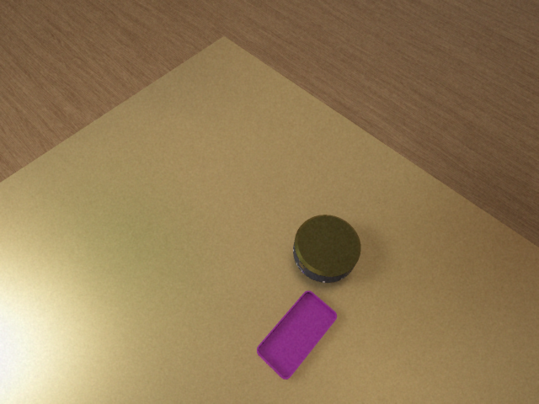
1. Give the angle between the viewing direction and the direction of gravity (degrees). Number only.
29
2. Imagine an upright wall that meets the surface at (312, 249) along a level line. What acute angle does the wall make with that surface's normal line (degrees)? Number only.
0
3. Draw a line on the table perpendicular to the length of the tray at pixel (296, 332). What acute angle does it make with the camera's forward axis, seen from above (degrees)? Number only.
48
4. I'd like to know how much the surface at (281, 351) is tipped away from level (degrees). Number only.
0
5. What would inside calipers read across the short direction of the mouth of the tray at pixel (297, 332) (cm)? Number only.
5
